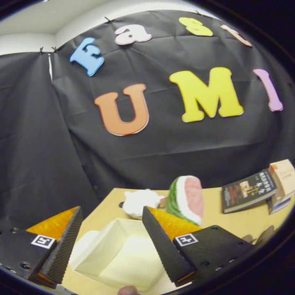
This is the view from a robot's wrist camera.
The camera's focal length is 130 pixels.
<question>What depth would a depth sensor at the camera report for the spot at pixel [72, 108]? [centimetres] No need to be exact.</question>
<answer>75 cm.</answer>
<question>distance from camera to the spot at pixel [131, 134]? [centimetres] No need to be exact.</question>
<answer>77 cm.</answer>
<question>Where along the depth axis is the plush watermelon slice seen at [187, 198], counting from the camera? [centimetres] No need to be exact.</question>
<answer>41 cm.</answer>
